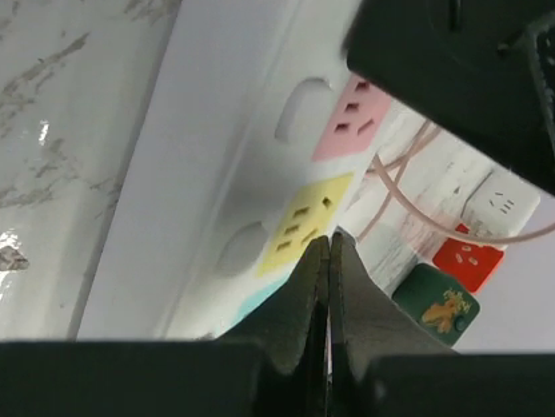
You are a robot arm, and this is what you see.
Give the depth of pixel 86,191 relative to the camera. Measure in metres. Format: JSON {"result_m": 0.133}
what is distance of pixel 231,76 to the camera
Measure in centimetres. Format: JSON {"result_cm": 11.0}
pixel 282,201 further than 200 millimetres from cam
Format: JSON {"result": false}
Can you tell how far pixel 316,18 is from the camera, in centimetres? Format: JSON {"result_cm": 10.5}
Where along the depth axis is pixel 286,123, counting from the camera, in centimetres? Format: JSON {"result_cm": 12.2}
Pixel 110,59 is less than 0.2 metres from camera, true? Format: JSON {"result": true}
